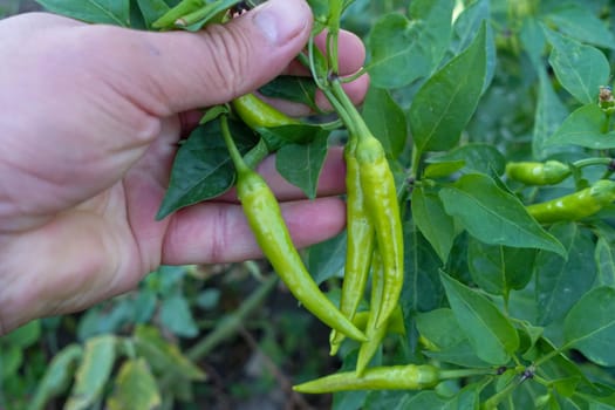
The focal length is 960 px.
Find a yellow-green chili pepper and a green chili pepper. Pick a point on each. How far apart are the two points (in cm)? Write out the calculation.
Yellow-green chili pepper: pixel (282, 243), depth ≈ 30.4 cm
Green chili pepper: pixel (377, 198), depth ≈ 29.4 cm
Offset in the image plane ≈ 3.3 cm
Depth offset = 30.4 - 29.4 = 1.0 cm
Distance = √(offset in the image plane² + depth offset²) = √(3.3² + 1.0²) = 3.4 cm
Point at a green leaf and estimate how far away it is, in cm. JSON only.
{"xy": [449, 98], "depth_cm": 28.4}
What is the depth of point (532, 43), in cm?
38.0
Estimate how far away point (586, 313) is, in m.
0.272
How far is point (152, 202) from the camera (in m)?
0.354
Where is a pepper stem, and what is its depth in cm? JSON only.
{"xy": [232, 147], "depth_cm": 29.6}
